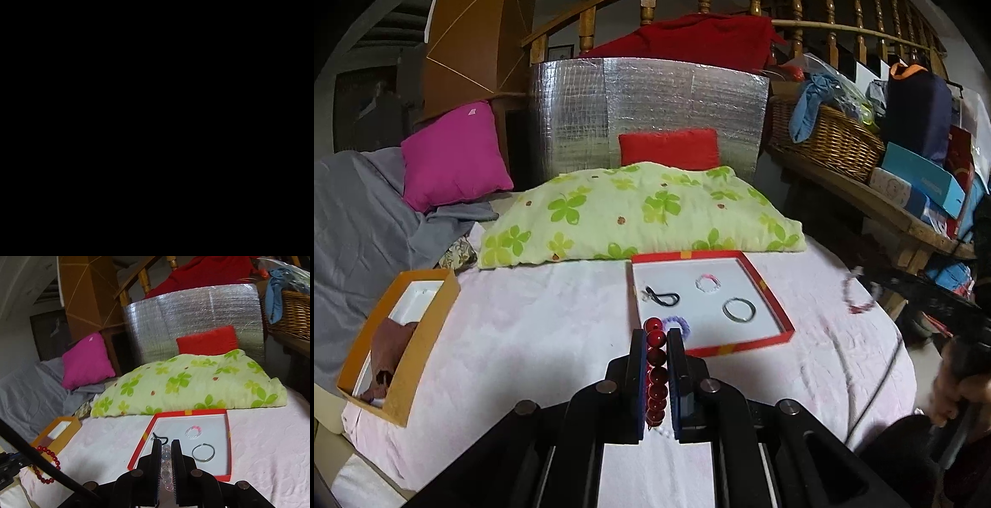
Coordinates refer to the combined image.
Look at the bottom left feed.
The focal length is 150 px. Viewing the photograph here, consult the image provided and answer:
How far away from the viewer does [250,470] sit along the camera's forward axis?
26.9cm

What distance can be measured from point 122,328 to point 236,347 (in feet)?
2.90

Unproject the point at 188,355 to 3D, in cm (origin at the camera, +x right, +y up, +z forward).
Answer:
(17.7, 14.6, 79.8)

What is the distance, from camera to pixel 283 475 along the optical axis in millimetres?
210

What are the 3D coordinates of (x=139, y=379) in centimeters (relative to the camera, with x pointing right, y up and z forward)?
(-7.1, 1.2, 70.3)

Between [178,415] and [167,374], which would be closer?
[178,415]

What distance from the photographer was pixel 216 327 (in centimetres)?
94.3

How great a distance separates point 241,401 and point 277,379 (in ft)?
0.77

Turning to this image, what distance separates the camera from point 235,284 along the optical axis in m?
0.73

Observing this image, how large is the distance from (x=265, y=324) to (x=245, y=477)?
0.95 meters

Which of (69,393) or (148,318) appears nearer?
(69,393)

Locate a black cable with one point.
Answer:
[26,447]

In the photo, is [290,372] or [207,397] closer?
[207,397]

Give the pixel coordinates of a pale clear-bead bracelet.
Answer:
(166,466)

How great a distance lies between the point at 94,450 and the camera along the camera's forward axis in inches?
19.56

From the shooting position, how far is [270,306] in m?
0.45

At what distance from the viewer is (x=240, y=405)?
489mm

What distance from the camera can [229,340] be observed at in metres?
0.89

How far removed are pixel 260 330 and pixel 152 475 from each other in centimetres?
107.4
